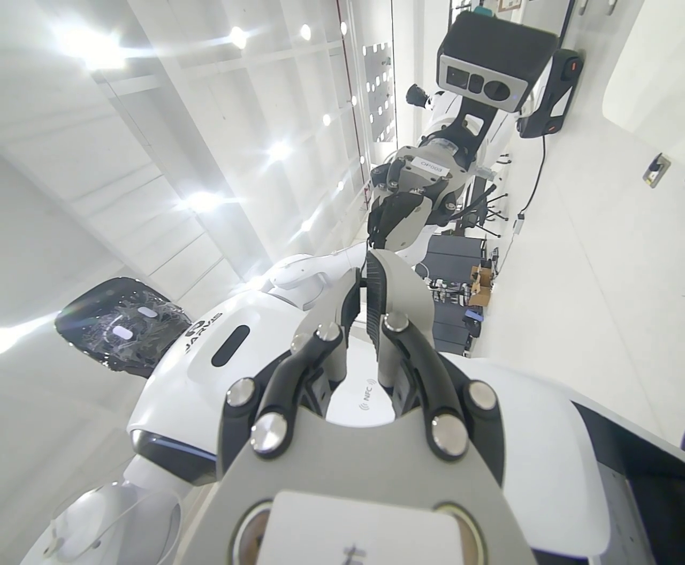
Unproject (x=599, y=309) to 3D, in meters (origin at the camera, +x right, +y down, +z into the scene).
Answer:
(1.388, 0.264, 1.402)

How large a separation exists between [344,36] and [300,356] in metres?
8.241

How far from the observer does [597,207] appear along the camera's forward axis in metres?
1.562

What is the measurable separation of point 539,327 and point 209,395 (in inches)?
102.21

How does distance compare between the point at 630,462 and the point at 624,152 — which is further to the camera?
the point at 624,152

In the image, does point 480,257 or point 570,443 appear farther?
point 480,257

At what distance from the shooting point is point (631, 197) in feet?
4.185

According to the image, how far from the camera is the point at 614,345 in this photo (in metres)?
1.240

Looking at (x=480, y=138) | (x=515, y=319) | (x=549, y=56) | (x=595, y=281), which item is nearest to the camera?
(x=549, y=56)

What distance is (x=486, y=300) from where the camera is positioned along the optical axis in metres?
4.212

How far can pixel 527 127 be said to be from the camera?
229.3cm

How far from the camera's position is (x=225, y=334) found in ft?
1.246

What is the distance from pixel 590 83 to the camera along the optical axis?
184.5 centimetres

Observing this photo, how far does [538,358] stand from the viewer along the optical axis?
81.88 inches

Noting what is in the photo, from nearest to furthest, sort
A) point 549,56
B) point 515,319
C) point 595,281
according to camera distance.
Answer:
point 549,56 < point 595,281 < point 515,319

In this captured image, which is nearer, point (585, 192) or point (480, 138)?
point (480, 138)

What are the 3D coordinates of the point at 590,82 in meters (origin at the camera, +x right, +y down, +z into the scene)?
(1.765, -1.416, 1.848)

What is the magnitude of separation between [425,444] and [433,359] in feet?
0.074

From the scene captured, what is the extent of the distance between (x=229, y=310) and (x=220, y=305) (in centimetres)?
4.6

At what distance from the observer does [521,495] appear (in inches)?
8.68

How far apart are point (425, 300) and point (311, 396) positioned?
5.4 cm

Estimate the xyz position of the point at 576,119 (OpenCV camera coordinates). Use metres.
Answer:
(1.794, -1.219, 2.008)

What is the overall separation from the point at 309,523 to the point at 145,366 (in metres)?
0.614
